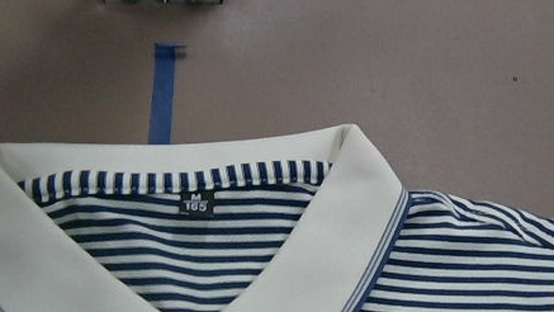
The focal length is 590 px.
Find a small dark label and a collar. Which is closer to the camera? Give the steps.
Small dark label: pixel (195, 203), depth ≈ 24.8 cm
Collar: pixel (61, 310), depth ≈ 22.1 cm
Compare the depths: 22.1 < 24.8
Closer to the camera: collar
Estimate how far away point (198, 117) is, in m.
0.285
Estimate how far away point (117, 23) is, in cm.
30.6
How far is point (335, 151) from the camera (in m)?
0.272
